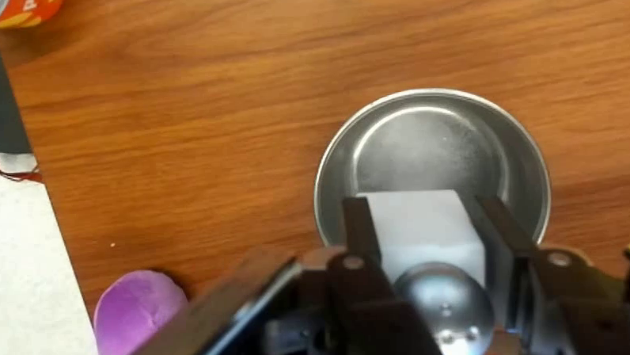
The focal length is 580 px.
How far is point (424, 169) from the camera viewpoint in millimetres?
343

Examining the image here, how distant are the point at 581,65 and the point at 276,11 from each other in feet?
0.578

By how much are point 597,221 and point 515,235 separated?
24.0 cm

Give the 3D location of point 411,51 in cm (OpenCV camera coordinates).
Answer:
(5.6, -7.3, 33.5)

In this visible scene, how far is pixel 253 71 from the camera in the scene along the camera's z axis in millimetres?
350

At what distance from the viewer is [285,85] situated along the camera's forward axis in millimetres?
350

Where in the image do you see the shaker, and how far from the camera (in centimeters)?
[424, 230], 14.5 centimeters

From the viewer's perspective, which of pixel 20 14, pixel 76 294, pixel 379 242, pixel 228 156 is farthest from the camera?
pixel 76 294

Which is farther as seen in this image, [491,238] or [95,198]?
[95,198]

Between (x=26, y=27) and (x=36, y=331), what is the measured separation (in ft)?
3.989

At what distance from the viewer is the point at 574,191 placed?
346mm

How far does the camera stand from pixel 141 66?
14.02 inches

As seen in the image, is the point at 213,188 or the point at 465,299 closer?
the point at 465,299

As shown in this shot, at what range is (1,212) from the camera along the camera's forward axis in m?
1.293

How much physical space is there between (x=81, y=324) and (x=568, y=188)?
1.272 metres

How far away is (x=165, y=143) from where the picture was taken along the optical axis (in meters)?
0.369

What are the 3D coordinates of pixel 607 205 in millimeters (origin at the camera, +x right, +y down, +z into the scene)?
(176, 17, 346)

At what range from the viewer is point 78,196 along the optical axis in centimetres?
38.7
